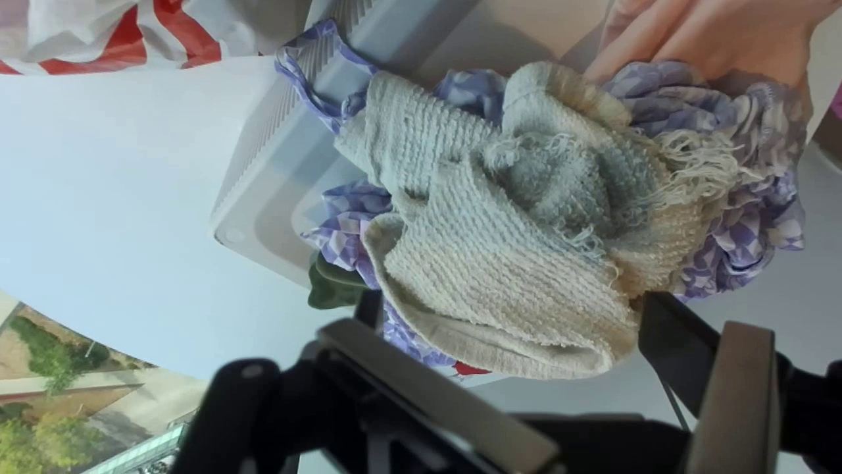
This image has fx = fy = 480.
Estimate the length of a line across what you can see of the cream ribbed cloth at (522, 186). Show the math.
True span ≈ 15.1 cm
Opposite edges: (445, 352), (576, 74)
Span in pixels = √((576 − 445)² + (352 − 74)²) = 307 px
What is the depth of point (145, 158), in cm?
49.9
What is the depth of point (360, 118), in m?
0.266
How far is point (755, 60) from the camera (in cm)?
25.4
